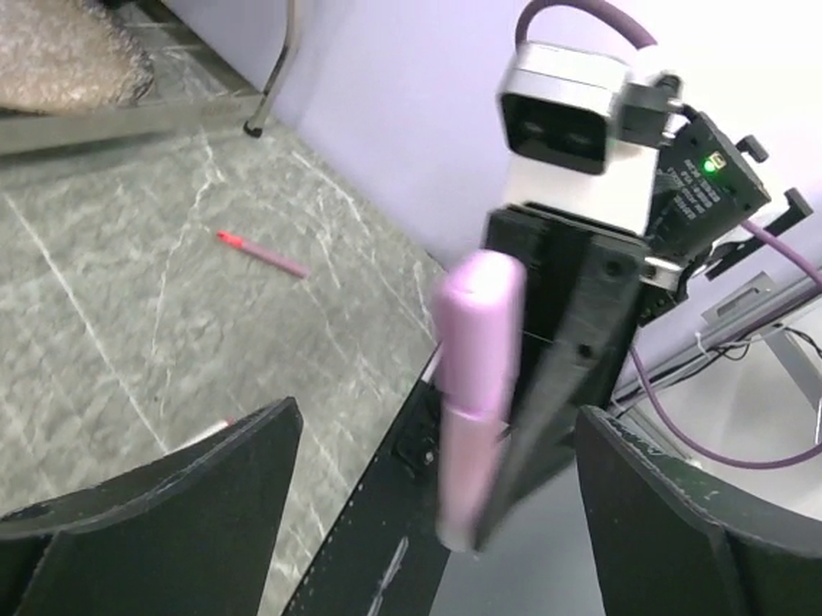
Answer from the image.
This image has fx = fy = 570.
Input: What's the remaining forward stroke to the lilac plastic highlighter pen at pixel (478, 308)? Reply in plain English.
Output: 0.017 m forward.
Input: Do I correct left or right to get aligned with the lilac plastic highlighter pen at pixel (478, 308)? Reply in plain English.
Output: Going by the photo, right.
